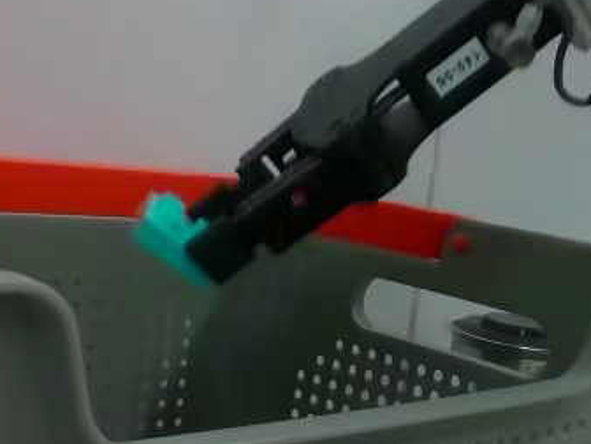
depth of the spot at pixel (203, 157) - 21.9in
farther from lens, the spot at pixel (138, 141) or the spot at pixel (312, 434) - the spot at pixel (138, 141)
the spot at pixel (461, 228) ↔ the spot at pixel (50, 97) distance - 7.6in
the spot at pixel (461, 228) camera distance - 19.1in
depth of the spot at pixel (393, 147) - 15.7in
